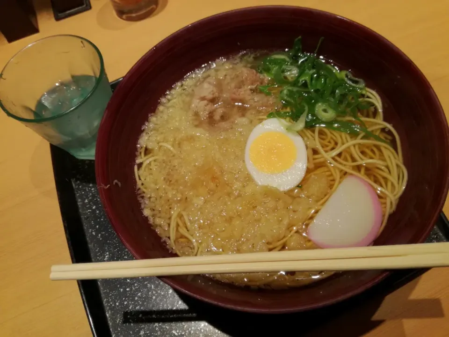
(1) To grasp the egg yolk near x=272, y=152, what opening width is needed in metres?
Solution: 0.032
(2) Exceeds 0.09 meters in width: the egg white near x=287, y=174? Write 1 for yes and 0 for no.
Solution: 0
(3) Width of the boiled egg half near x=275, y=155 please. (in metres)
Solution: 0.042
